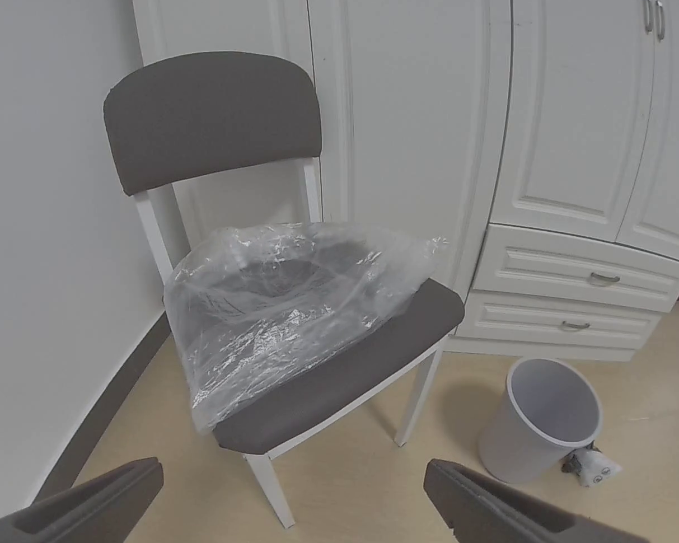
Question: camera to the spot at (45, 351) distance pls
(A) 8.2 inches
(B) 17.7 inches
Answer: (B) 17.7 inches

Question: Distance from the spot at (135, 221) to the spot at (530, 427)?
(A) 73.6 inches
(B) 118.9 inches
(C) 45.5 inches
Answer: (C) 45.5 inches

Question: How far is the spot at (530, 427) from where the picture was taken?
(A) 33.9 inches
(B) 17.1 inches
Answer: (B) 17.1 inches

